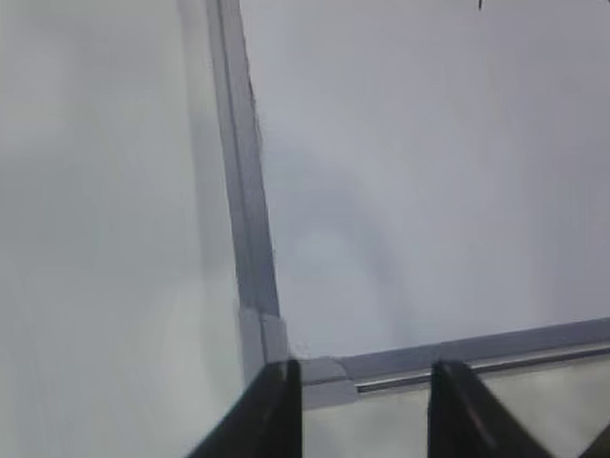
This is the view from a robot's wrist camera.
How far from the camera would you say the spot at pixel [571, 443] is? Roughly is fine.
It's about 31 centimeters away.
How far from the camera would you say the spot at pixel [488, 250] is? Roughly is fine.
It's about 34 centimeters away.
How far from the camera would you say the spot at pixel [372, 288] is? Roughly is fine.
It's about 33 centimeters away.
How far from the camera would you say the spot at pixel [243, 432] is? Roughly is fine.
It's about 9 centimeters away.
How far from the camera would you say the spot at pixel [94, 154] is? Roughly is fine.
It's about 37 centimeters away.
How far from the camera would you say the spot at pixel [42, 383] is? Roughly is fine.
It's about 32 centimeters away.
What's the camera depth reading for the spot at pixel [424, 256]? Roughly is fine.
Around 34 centimeters.
